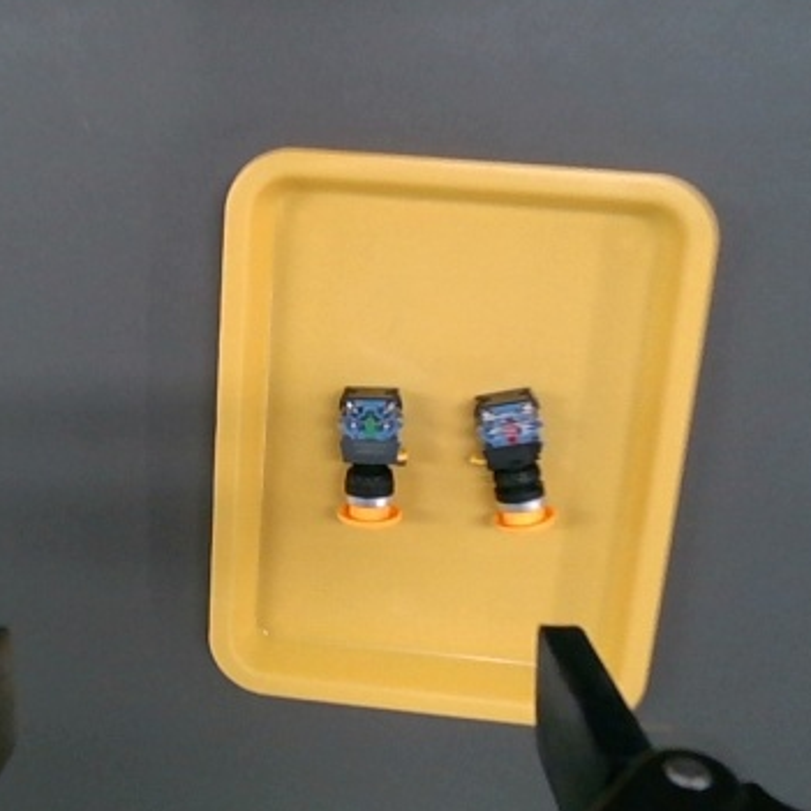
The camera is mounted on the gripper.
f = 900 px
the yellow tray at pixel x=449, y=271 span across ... 27.0 centimeters
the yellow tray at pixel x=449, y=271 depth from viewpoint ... 51.7 centimeters
